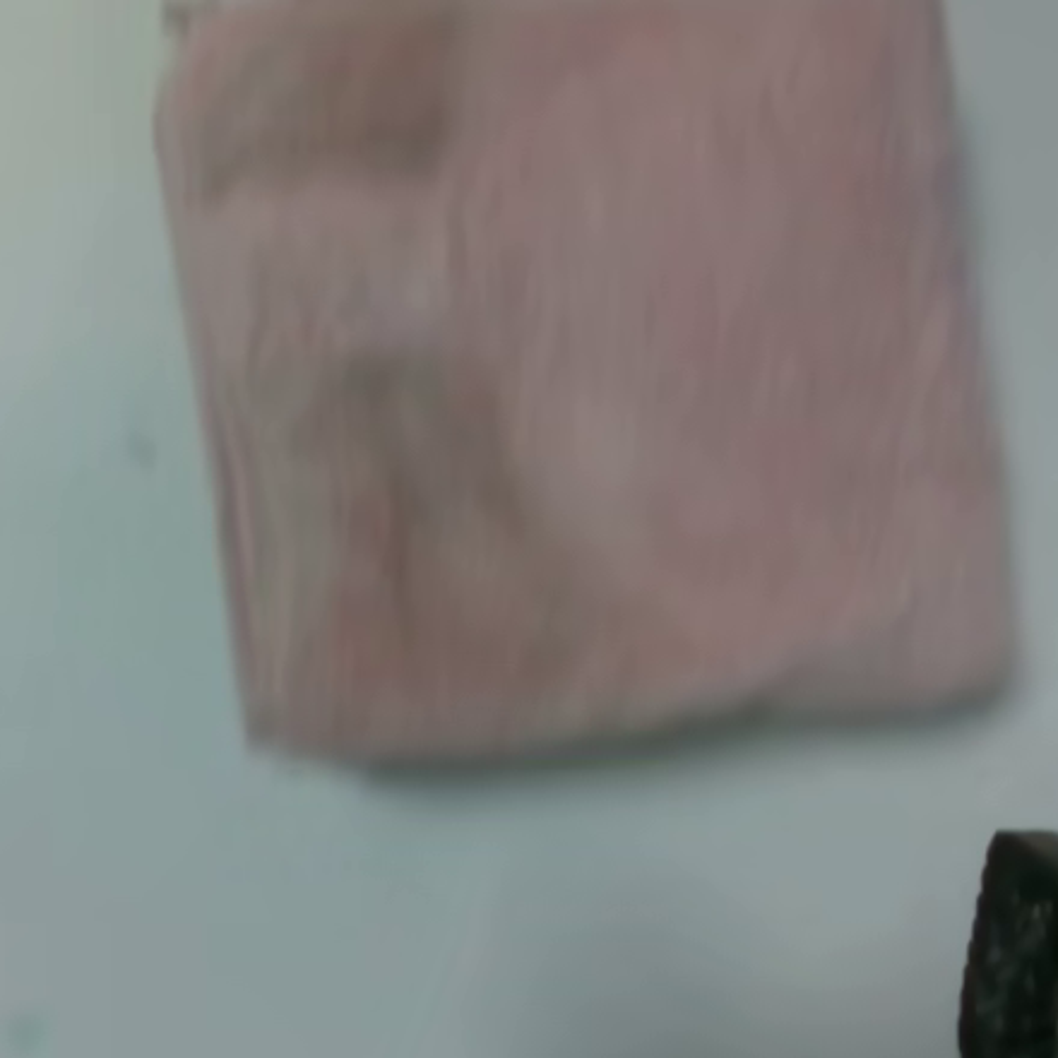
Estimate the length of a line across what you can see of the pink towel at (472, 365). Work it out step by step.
True size ≈ 16.0 cm
Endpoints: (201, 398), (975, 306)
Size in the image = sqrt((975 - 201)^2 + (398 - 306)^2) = 779 px
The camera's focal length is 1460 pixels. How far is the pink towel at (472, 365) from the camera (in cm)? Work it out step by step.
Distance = focal length * true size / size in the image = 1460 * 16.0 / 779 = 30.0 cm
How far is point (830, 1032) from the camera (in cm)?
37.4
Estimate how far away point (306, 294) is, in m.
0.297
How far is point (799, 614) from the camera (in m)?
0.282
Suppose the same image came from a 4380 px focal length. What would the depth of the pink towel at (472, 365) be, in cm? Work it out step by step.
Distance = focal length * true size / size in the image = 4380 * 16.0 / 779 = 90.0 cm
